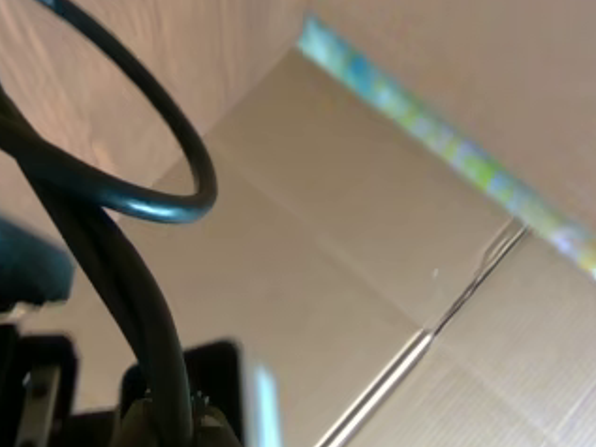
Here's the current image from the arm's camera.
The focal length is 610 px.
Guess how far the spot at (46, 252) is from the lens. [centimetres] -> Approximately 18.4 cm.
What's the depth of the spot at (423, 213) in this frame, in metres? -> Looks like 0.916 m.
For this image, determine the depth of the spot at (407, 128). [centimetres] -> Estimated at 95.1 cm.
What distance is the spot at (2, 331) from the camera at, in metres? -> It's 0.197 m away.
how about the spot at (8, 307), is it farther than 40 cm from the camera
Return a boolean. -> False
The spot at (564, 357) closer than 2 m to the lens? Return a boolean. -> True
